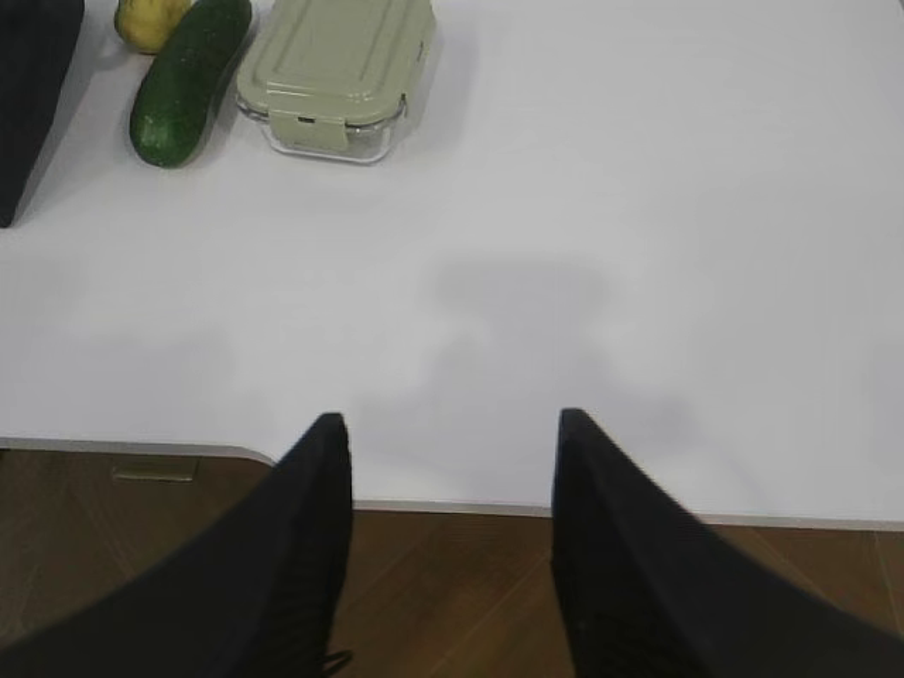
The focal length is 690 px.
To grasp the green lid, the jaws have to slide left.
To grasp the green cucumber, the jaws have to slide left.
The green cucumber lies ahead of the gripper tips, along the gripper axis, by 35.0 centimetres.
To line the gripper up with the green lid in its own frame, it must move 3.7 centimetres up.
